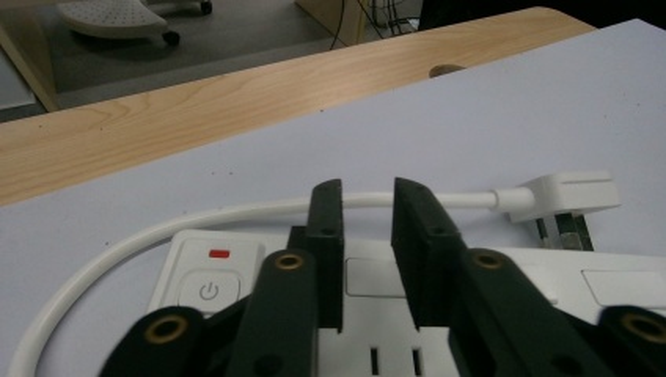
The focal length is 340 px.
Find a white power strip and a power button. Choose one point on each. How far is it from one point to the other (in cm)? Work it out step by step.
White power strip: at (586, 281), depth ≈ 12.2 cm
Power button: at (211, 286), depth ≈ 10.7 cm
Difference across the image ≈ 13.1 cm
Depth difference = 12.2 - 10.7 = 1.5 cm
Straight-line distance = √(difference across the image² + depth difference²) = √(13.1² + 1.5²) = 13.2 cm
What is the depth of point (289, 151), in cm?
18.9
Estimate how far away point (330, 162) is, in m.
0.18
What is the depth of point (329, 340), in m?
0.10
